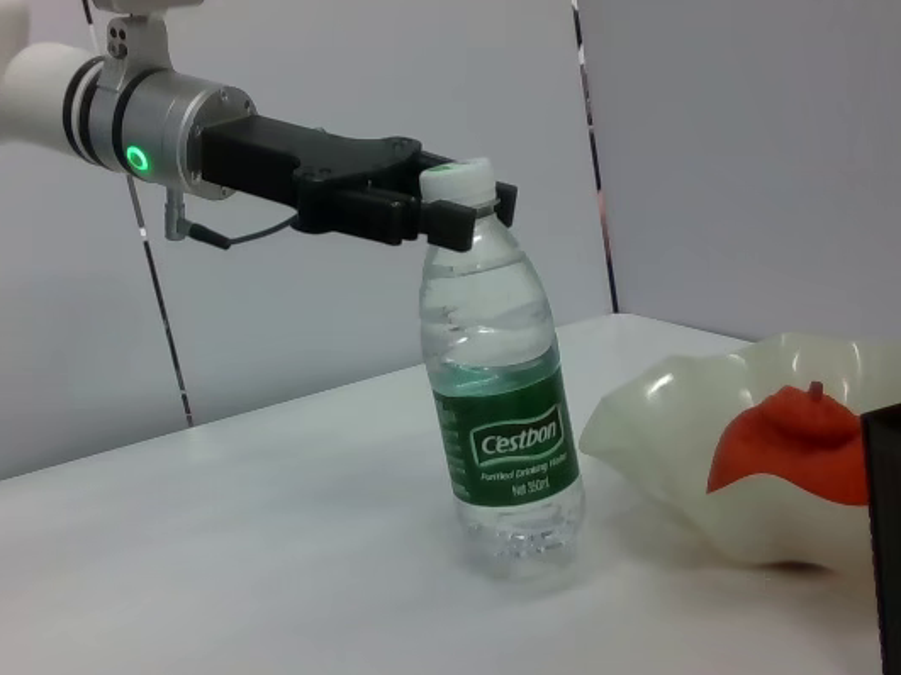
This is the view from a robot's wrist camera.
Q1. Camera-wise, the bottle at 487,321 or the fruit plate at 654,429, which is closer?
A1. Pretty sure it's the bottle.

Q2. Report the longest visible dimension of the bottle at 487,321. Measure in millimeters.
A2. I make the bottle at 487,321 about 195 mm.

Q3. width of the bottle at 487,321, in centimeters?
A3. I'd put it at 6.0 cm.

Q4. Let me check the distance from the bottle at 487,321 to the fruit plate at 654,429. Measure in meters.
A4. approx 0.146 m

